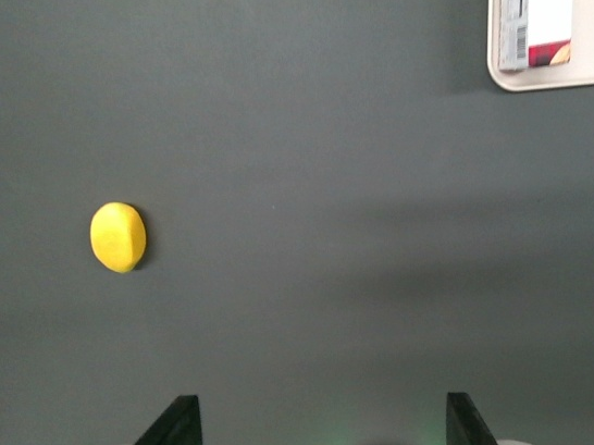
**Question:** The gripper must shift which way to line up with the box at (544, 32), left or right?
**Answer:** Confirmed: right.

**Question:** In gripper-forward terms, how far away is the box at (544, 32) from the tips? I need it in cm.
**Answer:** Estimated 27.9 centimeters.

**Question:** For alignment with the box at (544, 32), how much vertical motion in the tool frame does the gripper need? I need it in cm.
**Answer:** The box at (544, 32) is 22.8 centimeters up.

